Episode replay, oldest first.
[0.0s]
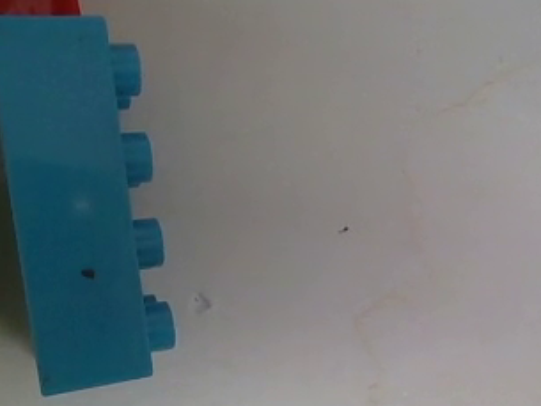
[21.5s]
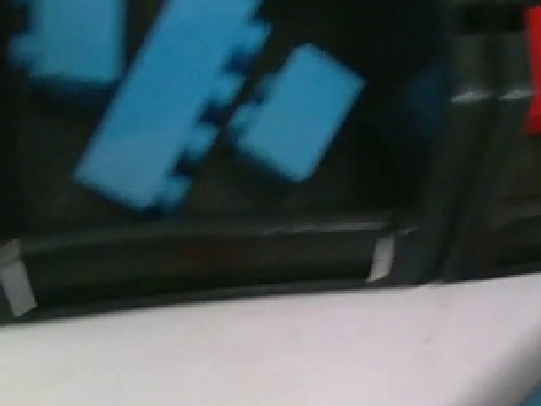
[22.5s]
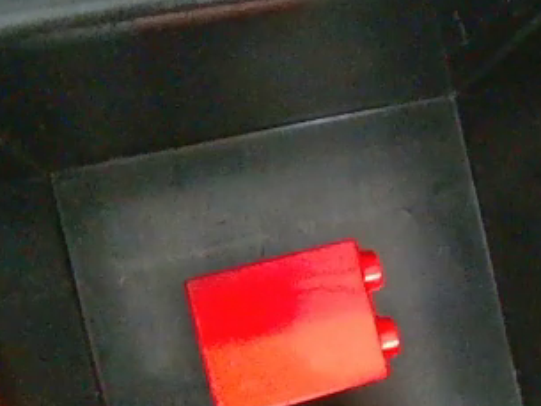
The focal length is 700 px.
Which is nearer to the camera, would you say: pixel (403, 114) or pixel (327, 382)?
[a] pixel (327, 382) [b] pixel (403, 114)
a
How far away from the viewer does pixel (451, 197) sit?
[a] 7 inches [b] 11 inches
a
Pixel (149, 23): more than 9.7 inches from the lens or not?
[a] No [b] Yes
a
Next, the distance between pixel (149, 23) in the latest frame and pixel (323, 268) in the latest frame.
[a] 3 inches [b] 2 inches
a
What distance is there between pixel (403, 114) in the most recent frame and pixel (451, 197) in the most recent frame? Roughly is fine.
1 inch
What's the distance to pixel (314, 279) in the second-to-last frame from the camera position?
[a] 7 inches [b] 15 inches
a
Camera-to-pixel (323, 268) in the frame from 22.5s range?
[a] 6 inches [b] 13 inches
a
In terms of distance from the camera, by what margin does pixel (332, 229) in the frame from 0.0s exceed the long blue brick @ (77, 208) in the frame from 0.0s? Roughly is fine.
2 inches
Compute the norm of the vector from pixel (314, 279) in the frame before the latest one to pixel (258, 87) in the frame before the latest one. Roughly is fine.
2 inches
